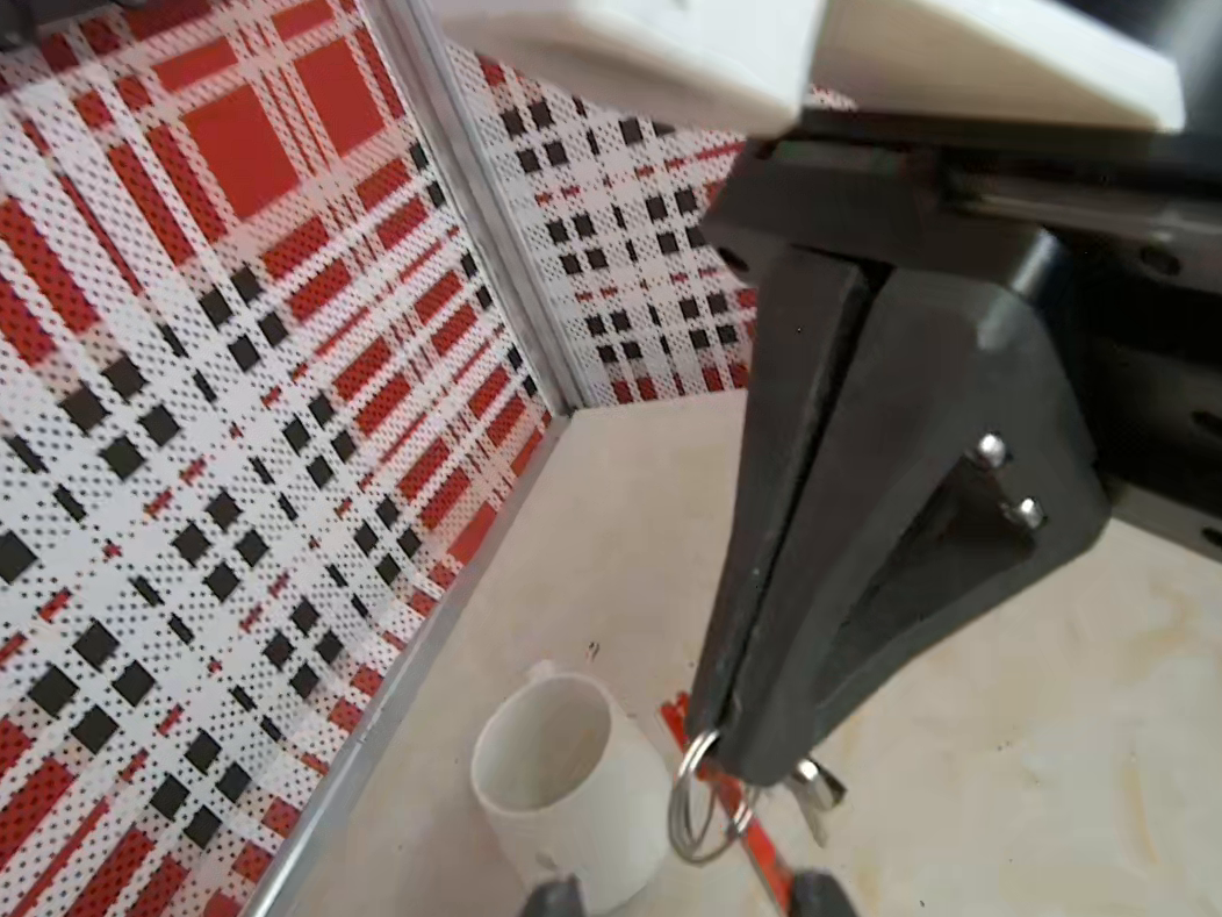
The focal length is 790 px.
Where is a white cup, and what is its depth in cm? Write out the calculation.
Pixel: (544, 752)
Opposite edges: (503, 702), (642, 885)
Size in pixels = √((642 - 503)² + (885 - 702)²) = 230 px
Real size ≈ 11.5 cm
Distance = focal length × real size / size in pixels = 790 × 11.5 / 230 = 39.5 cm
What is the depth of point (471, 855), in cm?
47.2
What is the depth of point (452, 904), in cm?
45.0
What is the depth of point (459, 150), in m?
0.74
